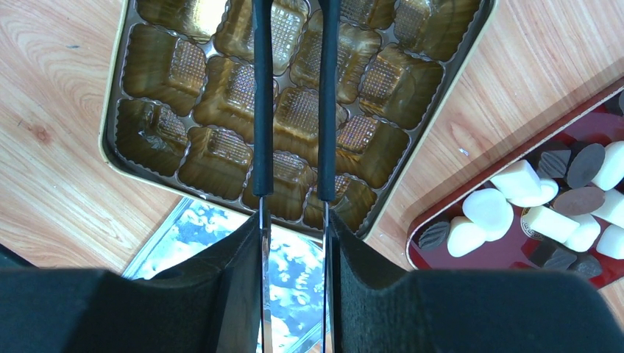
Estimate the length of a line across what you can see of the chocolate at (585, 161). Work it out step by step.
Actual size: about 3.5 cm
Edges: (581, 187), (589, 143)
Size in the image = sqrt((589 - 581)^2 + (187 - 143)^2) = 45 px
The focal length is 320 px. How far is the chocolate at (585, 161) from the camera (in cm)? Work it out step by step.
Distance = focal length * actual size / size in the image = 320 * 3.5 / 45 = 24.9 cm
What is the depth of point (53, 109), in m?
0.234
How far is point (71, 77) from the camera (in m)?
0.226
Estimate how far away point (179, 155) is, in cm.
21.7
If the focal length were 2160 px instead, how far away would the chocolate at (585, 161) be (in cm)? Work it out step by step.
Distance = focal length * actual size / size in the image = 2160 * 3.5 / 45 = 168.0 cm
